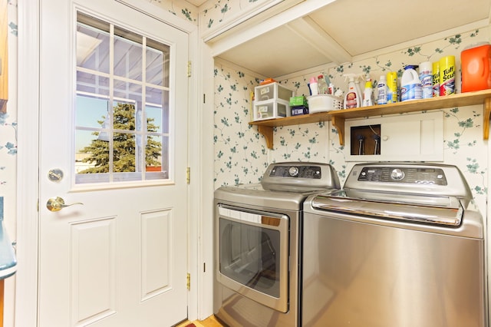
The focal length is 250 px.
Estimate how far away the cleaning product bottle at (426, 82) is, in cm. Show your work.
Edge pixels: (425, 61), (426, 98)
Actual span: about 20.2 cm
Span in the image = sqrt((426 - 425)^2 + (98 - 61)^2) = 37 px
Depth = focal length * actual span / span in the image = 250 * 20.2 / 37 = 136.5 cm
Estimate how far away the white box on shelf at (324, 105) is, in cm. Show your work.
Edge pixels: (307, 105), (342, 100)
Actual span: about 22.9 cm
Span in the image = sqrt((342 - 307)^2 + (105 - 100)^2) = 35 px
Depth = focal length * actual span / span in the image = 250 * 22.9 / 35 = 163.6 cm
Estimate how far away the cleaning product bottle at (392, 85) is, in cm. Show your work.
Edge pixels: (391, 71), (392, 103)
Actual span: about 19.0 cm
Span in the image = sqrt((392 - 391)^2 + (103 - 71)^2) = 32 px
Depth = focal length * actual span / span in the image = 250 * 19.0 / 32 = 148.4 cm
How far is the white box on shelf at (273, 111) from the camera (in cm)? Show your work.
Edge pixels: (252, 112), (290, 108)
Actual span: about 29.2 cm
Span in the image = sqrt((290 - 252)^2 + (112 - 108)^2) = 38 px
Depth = focal length * actual span / span in the image = 250 * 29.2 / 38 = 192.1 cm
